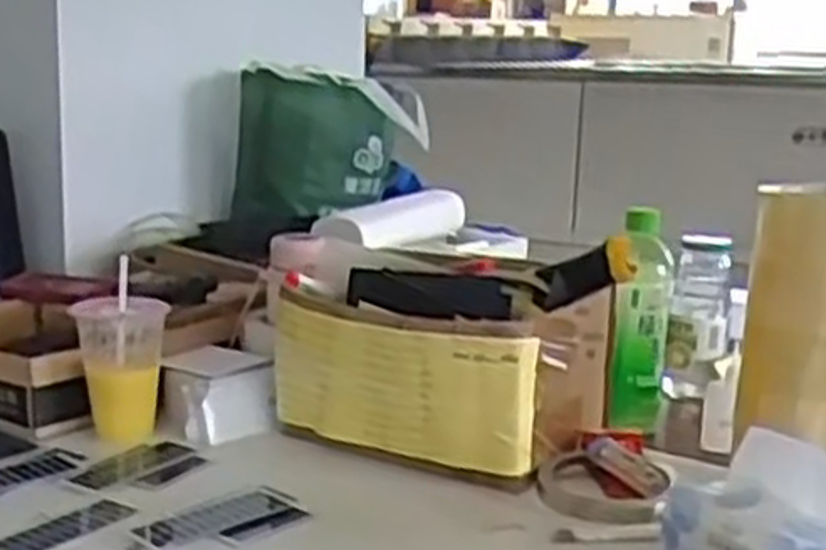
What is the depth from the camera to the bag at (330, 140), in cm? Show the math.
Edge pixels: (238, 139), (430, 139)
Physical size parallel to the image plane ≈ 26.1 cm
Size in pixels = 430 - 238 = 192 px
Focal length ≈ 1220 px
Depth = focal length * physical size / size in pixels = 1220 * 26.1 / 192 = 165.8 cm
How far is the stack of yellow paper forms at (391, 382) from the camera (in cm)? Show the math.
Edge pixels: (274, 359), (534, 411)
Physical size parallel to the image plane ≈ 22.6 cm
Size in pixels = sqrt((534 - 274)^2 + (411 - 359)^2) = 265 px
Depth = focal length * physical size / size in pixels = 1220 * 22.6 / 265 = 104.0 cm
